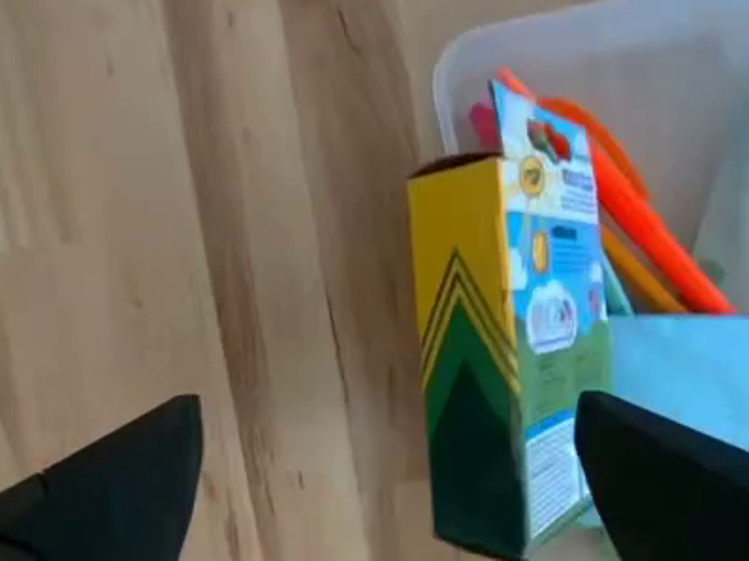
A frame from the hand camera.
[request] Is the light-blue notepad at (716,381) situated within 30 centimeters of the tips of the gripper's fingers, straight-line?
[reply] yep
[request] Moving the yellow-and-green crayon box at (499,351) horizontally to reach the light-blue notepad at (716,381): right or left?
[reply] right
